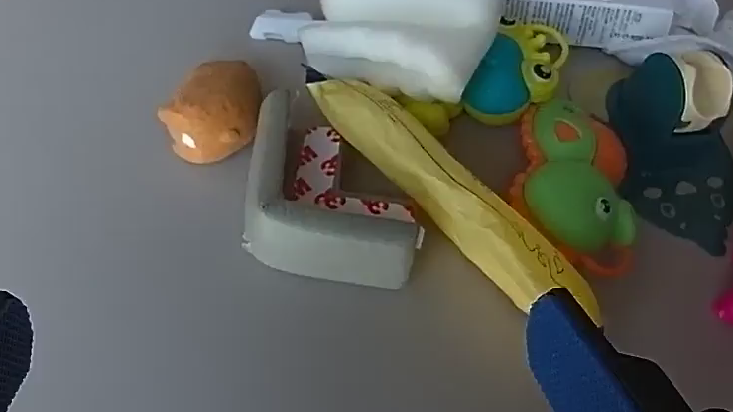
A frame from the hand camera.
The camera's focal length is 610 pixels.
The brown plush toy is the destination. Which way should the white carton seen at (602, 9) be pushed: left or right?
A: right B: left

B: left

With the brown plush toy as the reference, is the yellow wrapper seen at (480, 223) down or up on screen?
A: down B: up

A: down

To get the white carton seen at (602, 9) over to the yellow wrapper, would it have to go right or left in the image?
A: right B: left

B: left

In screen terms, is the white carton seen at (602, 9) up or down from the yellow wrapper?
A: down B: up

B: up

